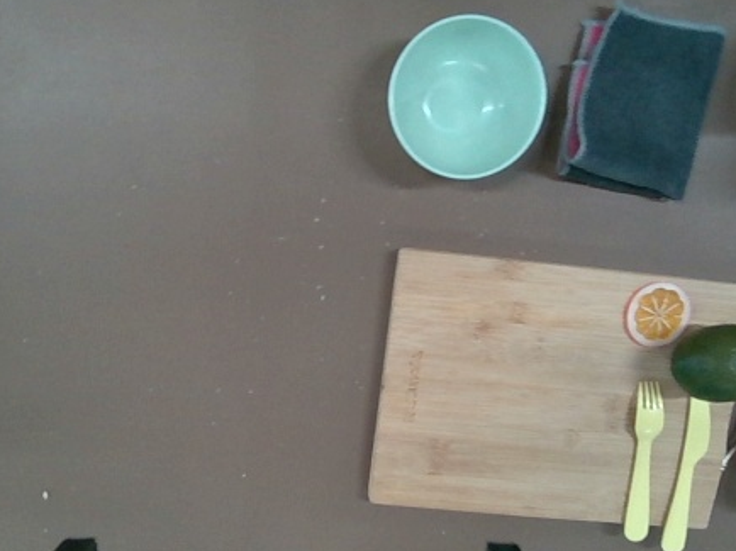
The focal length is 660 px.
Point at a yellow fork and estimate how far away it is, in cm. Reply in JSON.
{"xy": [648, 397], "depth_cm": 58.6}
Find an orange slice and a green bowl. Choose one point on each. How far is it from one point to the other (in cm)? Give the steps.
Orange slice: at (660, 309), depth: about 57.1 cm
Green bowl: at (467, 95), depth: about 53.3 cm
Difference across the image: about 24.8 cm
Depth difference = 57.1 - 53.3 = 3.8 cm
Straight-line distance = sqrt(difference across the image^2 + depth difference^2) = sqrt(24.8^2 + 3.8^2) = 25.1 cm
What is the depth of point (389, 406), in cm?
59.2
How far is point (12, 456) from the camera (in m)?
0.61
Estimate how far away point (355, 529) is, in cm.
63.3
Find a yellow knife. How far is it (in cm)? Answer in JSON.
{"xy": [697, 436], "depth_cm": 59.8}
